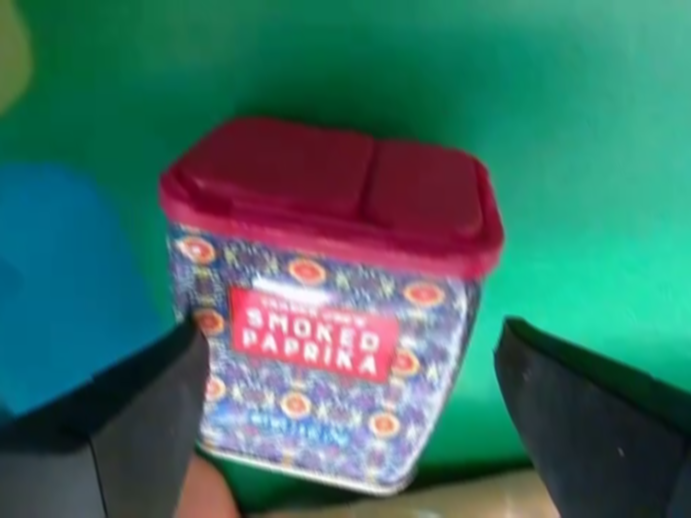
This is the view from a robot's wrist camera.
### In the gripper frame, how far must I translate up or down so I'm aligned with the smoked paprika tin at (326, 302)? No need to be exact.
15 millimeters up

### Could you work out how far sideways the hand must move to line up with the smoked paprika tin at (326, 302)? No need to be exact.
6 millimeters left

